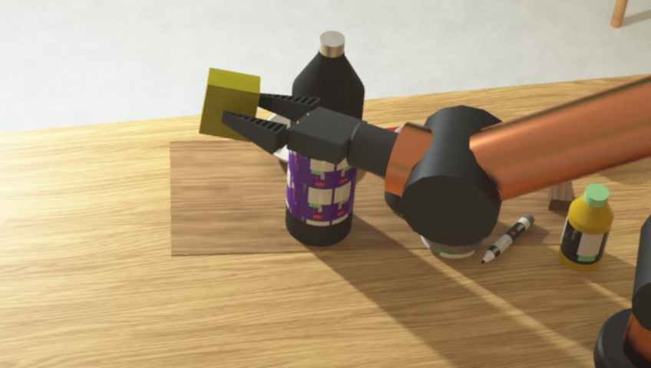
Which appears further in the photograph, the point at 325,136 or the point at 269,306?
the point at 269,306

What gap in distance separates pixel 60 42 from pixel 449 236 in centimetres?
188.5

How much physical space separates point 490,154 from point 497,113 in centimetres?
56.6

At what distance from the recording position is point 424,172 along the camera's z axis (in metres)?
1.446

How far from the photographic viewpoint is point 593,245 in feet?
5.759

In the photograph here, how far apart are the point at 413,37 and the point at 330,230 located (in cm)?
155.5

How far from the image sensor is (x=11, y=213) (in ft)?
5.942

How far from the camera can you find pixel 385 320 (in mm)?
1718

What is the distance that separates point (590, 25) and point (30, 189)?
1.855 metres

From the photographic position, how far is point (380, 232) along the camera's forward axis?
182.1cm

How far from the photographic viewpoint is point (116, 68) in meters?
3.127

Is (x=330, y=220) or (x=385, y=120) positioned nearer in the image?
(x=330, y=220)

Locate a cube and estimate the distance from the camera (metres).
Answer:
(228,99), 1.532 metres

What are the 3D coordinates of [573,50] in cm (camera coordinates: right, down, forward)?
(58.5, -31.4, 326.3)

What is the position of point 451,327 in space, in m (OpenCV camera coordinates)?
(0.156, 0.178, 1.716)

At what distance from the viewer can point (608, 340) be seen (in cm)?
167.1

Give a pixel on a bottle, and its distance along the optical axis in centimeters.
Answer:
(315,179), 171.2 centimeters

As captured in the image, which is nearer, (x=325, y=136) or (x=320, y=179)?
(x=325, y=136)

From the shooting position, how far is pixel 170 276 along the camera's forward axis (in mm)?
1750
